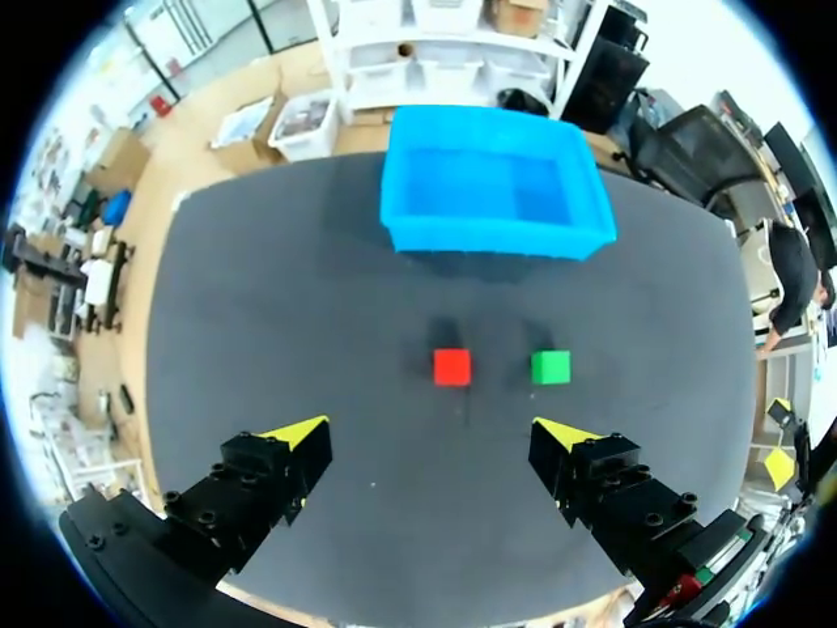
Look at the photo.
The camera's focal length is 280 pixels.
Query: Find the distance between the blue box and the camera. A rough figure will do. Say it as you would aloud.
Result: Ten inches
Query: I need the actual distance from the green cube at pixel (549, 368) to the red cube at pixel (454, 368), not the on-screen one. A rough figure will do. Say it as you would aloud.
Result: Four inches
